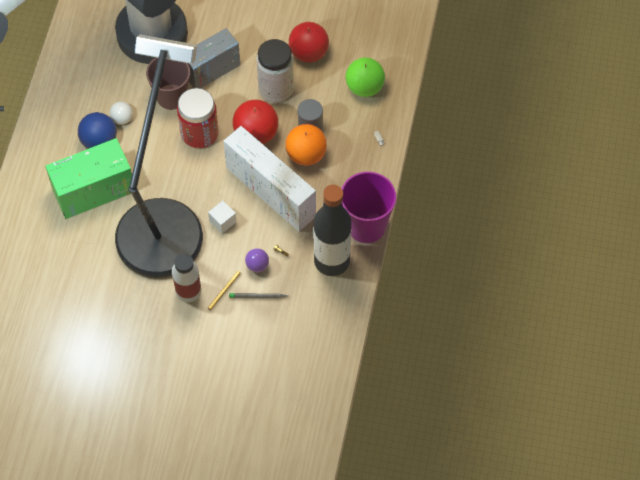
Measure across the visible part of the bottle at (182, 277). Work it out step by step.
Real size ≈ 4.1 cm
Edges: (173, 279), (198, 275)
Size in pixels = √((198 - 173)² + (279 - 275)²) = 25 px
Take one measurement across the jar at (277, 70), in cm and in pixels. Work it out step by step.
Real size ≈ 5.9 cm
Edges: (257, 70), (292, 70)
Size in pixels = 292 - 257 = 35 px
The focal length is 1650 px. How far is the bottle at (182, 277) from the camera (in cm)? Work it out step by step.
Distance = focal length · real size / size in pixels = 1650 · 4.1 / 25 = 270.6 cm
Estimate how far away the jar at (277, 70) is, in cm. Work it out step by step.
Distance = focal length · real size / size in pixels = 1650 · 5.9 / 35 = 278.1 cm
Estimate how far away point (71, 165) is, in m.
2.719
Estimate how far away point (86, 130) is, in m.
2.775
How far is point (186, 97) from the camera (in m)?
2.760
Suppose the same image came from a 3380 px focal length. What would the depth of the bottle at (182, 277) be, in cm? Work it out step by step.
Distance = focal length · real size / size in pixels = 3380 · 4.1 / 25 = 554.3 cm
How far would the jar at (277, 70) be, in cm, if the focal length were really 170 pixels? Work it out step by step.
Distance = focal length · real size / size in pixels = 170 · 5.9 / 35 = 28.7 cm
